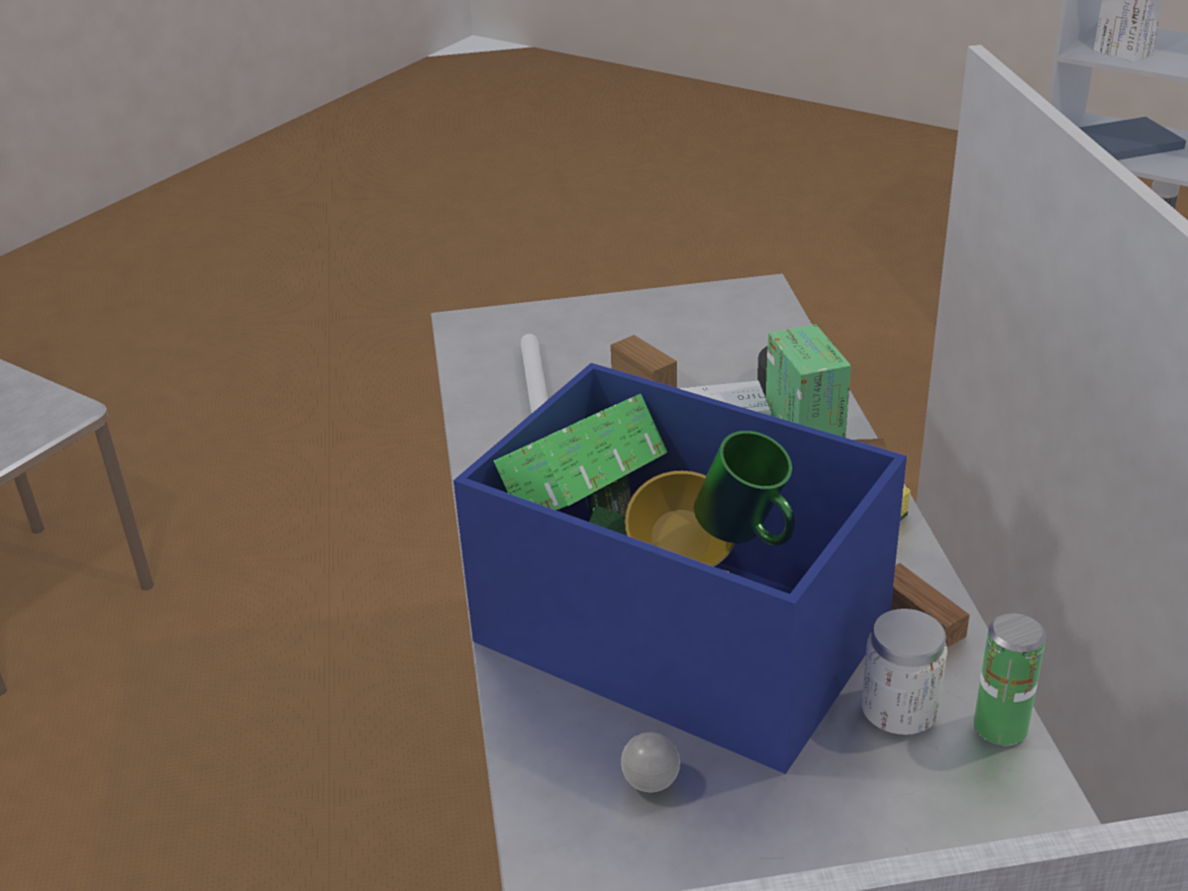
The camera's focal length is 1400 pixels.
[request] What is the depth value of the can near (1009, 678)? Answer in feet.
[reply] 4.4 feet
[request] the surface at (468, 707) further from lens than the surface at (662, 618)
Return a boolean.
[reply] True
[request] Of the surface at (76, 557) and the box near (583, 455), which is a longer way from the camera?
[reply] The surface at (76, 557)
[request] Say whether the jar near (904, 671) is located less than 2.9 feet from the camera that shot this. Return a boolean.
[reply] False
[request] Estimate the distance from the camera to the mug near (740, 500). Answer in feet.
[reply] 4.5 feet
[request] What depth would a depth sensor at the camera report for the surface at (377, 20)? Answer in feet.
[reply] 18.1 feet
